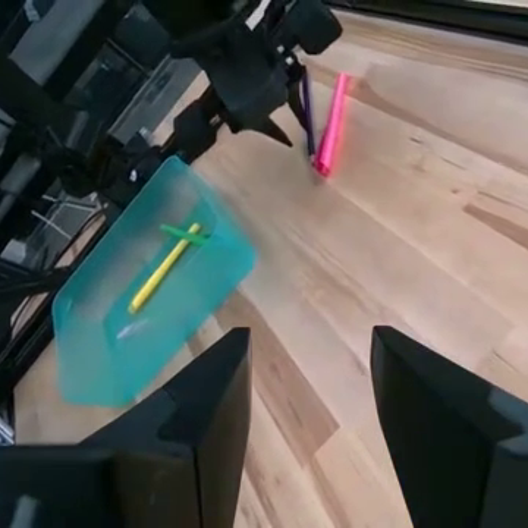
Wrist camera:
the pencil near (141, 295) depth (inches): 23.2
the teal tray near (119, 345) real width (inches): 10.3
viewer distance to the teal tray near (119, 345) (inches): 22.9
